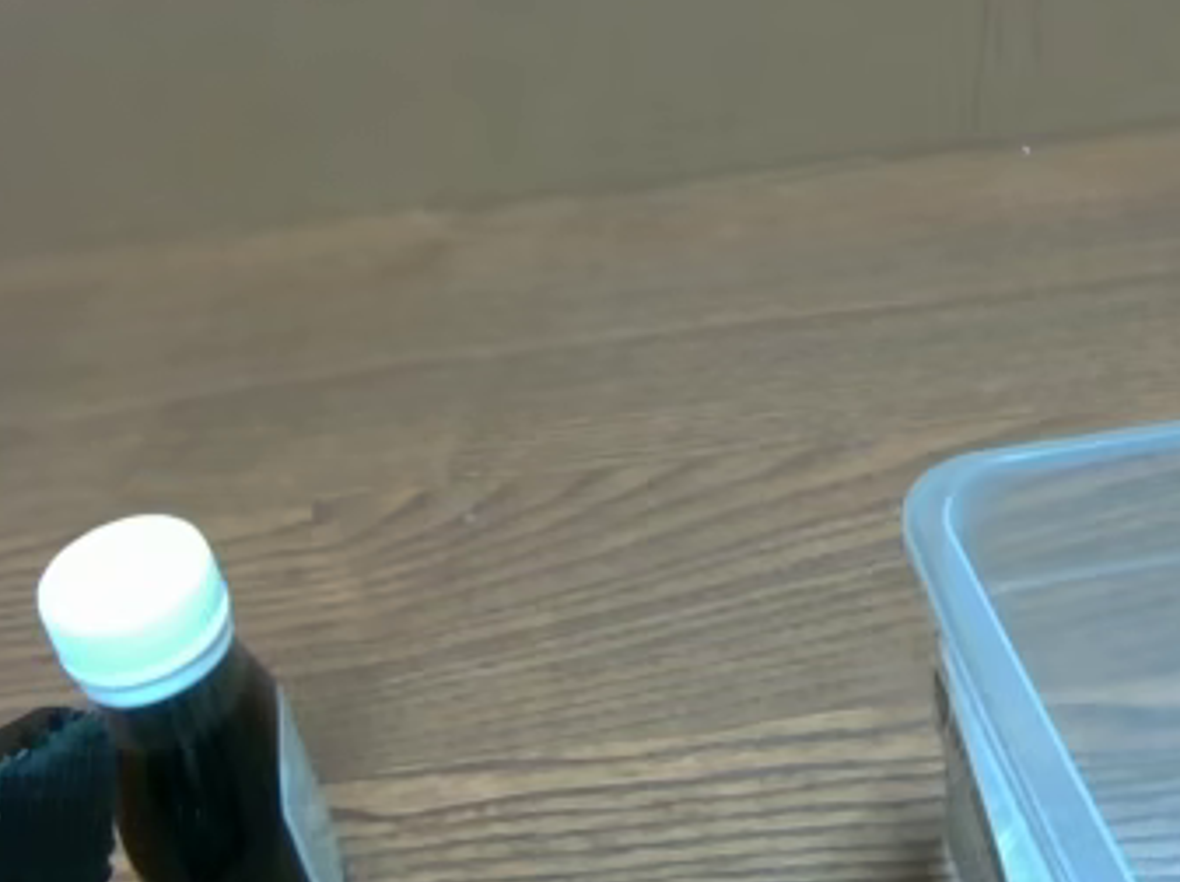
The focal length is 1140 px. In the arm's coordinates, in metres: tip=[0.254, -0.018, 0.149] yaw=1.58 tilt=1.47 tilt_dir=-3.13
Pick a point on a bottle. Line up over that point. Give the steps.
Bottle: pixel (222, 813)
Going straight down, the gripper lands: below the picture
Gap right in the picture: about -0.085 m
Gap up in the picture: about 0.072 m
Picture right, in the arm's axes = (cos(yaw), sin(yaw)) = (cos(1.58), sin(1.58)) = (-0.009, 1.000)
Picture up, in the arm's axes = (-sin(yaw), cos(yaw)) = (-1.000, -0.009)
Move = gap right * picture right + gap up * picture up = -0.085 * (-0.009, 1.000) + 0.072 * (-1.000, -0.009) = (-0.071, -0.086) m
New position = tip + move = (0.254, -0.018) + (-0.071, -0.086) = (0.183, -0.104) m
Distance to move = sqrt((-0.071)^2 + (-0.086)^2) = 0.112 m
Lined up to begin with (within 0.02 m)? 0.112 >= 0.02, so no
